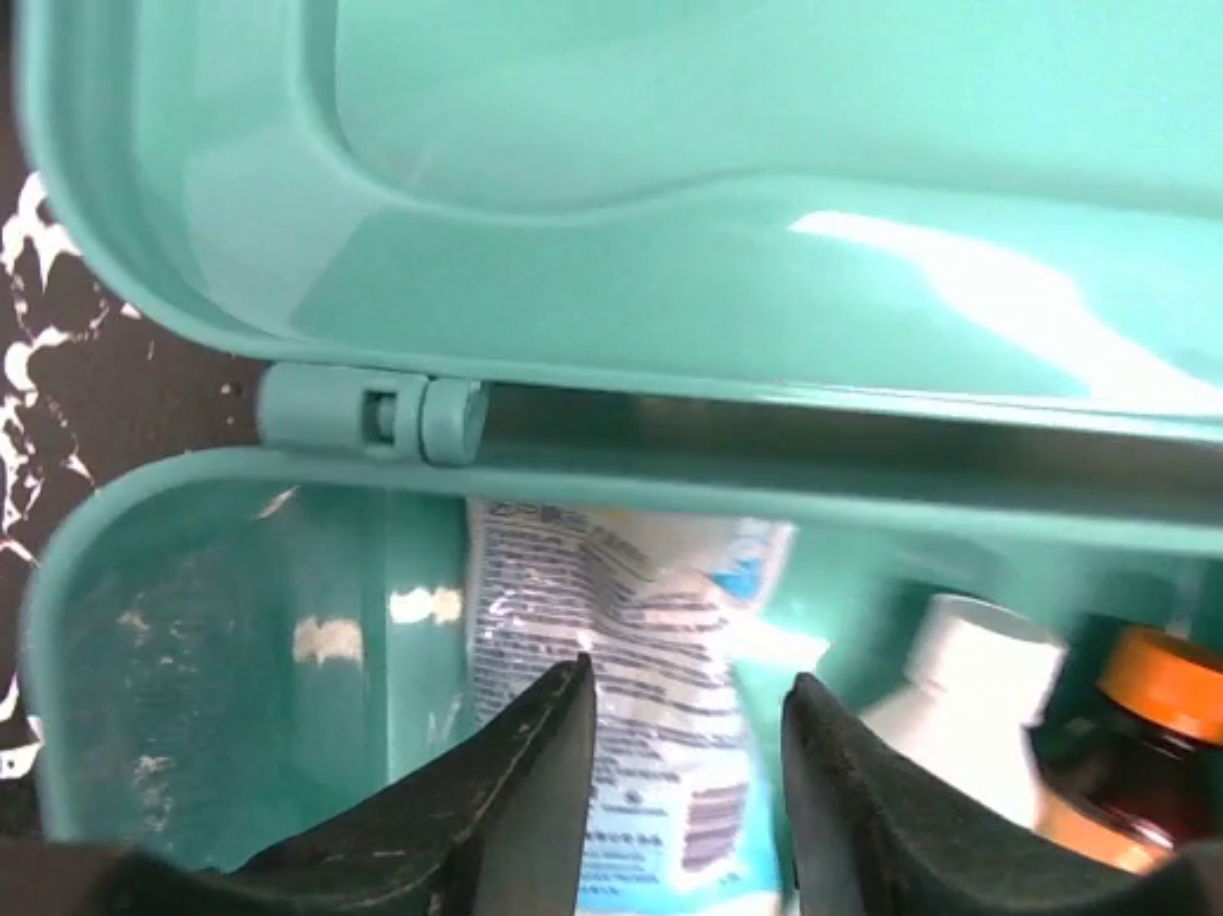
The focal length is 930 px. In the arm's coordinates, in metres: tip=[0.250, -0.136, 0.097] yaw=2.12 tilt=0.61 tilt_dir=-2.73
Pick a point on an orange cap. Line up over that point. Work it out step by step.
Orange cap: at (1193, 692)
Where the gripper would land: (665, 603)
Error right in the image ≈ 0.118 m
Error up in the image ≈ -0.022 m
Image right, in the arm's axes = (cos(yaw), sin(yaw)) = (cos(2.12), sin(2.12)) = (-0.522, 0.853)
Image up, in the arm's axes = (-sin(yaw), cos(yaw)) = (-0.853, -0.522)
Move = error right × image right + error up × image up = 0.118 × (-0.522, 0.853) + (-0.022) × (-0.853, -0.522) = (-0.043, 0.112) m
Goal = tip + move = (0.250, -0.136) + (-0.043, 0.112) = (0.207, -0.024) m
Distance to move = √((-0.043)² + 0.112²) = 0.120 m
Lined up to begin with (within 0.02 m)? 0.120 ≥ 0.02, so no
